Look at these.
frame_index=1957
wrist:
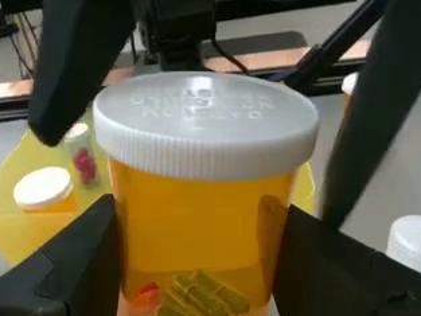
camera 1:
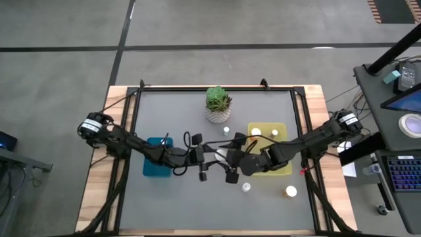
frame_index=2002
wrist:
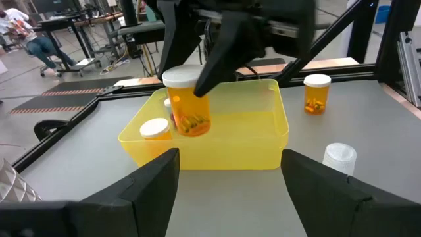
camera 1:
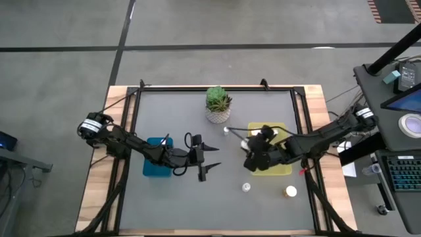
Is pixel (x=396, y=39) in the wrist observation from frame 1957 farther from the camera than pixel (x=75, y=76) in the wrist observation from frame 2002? no
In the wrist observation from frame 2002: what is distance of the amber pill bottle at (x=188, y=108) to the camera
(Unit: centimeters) 20.3
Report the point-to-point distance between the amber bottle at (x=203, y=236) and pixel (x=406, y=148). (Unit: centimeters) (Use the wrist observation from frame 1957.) 39.4
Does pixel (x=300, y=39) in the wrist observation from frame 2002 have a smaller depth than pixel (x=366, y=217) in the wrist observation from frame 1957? yes
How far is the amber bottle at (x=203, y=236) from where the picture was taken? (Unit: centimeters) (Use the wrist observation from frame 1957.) 8.1
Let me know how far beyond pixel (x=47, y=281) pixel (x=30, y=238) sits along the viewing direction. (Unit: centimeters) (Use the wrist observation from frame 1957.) 24.6
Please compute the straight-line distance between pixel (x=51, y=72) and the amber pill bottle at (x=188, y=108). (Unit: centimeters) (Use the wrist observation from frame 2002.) 502.2
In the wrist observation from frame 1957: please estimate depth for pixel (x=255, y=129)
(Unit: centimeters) 7.5
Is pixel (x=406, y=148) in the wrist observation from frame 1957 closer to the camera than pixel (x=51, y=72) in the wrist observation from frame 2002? yes
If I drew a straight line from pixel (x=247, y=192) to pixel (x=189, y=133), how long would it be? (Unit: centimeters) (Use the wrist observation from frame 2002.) 12.6
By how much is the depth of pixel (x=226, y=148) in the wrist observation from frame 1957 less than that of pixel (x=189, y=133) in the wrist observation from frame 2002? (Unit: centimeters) 14.9
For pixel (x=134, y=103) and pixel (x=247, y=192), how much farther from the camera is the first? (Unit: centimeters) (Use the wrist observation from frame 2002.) 28.1
